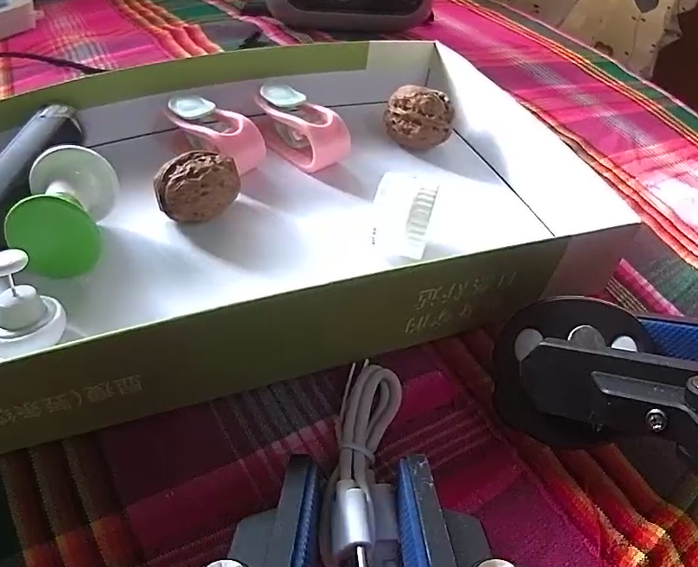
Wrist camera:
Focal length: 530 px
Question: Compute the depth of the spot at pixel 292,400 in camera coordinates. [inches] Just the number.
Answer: 5.5

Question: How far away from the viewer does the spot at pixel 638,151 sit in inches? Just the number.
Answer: 11.0

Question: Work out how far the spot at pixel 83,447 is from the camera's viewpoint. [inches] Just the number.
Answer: 4.8

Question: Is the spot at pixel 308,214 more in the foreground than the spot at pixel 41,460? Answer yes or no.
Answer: no

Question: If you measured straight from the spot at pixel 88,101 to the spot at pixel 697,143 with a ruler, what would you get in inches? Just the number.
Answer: 14.7

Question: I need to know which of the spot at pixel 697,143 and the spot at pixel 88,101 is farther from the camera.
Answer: spot at pixel 697,143

